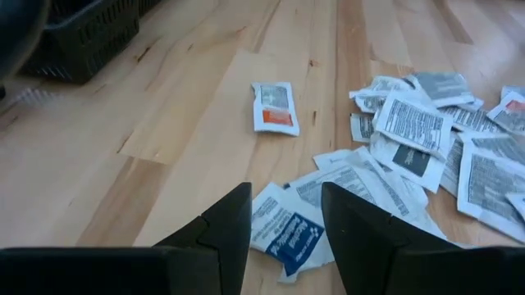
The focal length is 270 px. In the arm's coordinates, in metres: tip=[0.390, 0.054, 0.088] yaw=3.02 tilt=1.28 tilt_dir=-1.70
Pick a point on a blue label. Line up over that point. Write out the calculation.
Blue label: at (289, 232)
Spot straight below the gripper: (282, 245)
Gap right in the image ≈ 0.003 m
Gap up in the image ≈ 0.006 m
Image right, in the arm's axes = (cos(yaw), sin(yaw)) = (cos(3.02), sin(3.02)) = (-0.993, 0.121)
Image up, in the arm's axes = (-sin(yaw), cos(yaw)) = (-0.121, -0.993)
Move = gap right × image right + gap up × image up = 0.003 × (-0.993, 0.121) + 0.006 × (-0.121, -0.993) = (-0.004, -0.006) m
New position = tip + move = (0.390, 0.054) + (-0.004, -0.006) = (0.386, 0.048) m
Length of the move = √((-0.004)² + (-0.006)²) = 0.007 m
Lined up before the move (within 0.02 m)? 0.007 < 0.02, so yes
